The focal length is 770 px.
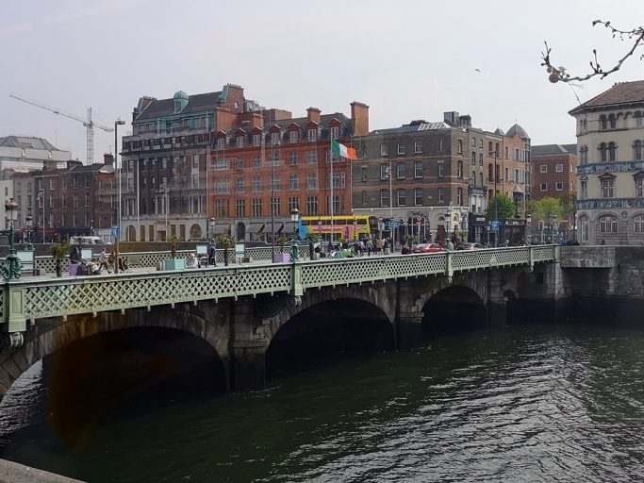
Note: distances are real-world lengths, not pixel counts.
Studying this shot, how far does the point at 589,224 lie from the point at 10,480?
241 feet

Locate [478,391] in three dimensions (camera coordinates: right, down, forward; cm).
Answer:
(654, 629, 3189)

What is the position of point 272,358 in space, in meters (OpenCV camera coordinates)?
(-2.49, 5.93, 39.40)

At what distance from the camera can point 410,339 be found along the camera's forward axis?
1641 inches

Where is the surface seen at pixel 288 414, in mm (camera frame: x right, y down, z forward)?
(-1226, 6291, 28086)

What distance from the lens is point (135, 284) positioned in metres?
24.6

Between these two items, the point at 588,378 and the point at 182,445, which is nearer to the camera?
the point at 182,445

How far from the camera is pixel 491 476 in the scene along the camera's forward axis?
71.1 ft

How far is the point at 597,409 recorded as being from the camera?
94.9 ft

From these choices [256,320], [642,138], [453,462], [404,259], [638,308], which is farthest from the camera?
[642,138]

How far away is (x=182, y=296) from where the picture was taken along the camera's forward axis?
85.7ft

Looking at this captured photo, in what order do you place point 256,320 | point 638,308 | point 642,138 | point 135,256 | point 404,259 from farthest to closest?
point 642,138 > point 638,308 > point 135,256 > point 404,259 > point 256,320

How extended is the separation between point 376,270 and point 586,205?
4558 centimetres

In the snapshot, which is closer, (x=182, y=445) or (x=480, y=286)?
(x=182, y=445)

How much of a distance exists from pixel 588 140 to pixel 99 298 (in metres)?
61.5

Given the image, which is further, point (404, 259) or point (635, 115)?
point (635, 115)

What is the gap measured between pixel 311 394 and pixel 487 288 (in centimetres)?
2310

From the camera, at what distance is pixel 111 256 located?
4129cm

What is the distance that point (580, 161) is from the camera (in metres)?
75.6

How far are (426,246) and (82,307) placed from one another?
1727 inches

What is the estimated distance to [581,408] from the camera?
95.3 feet

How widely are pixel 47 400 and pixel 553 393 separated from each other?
66.7ft

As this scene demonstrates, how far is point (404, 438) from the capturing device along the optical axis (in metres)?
25.5
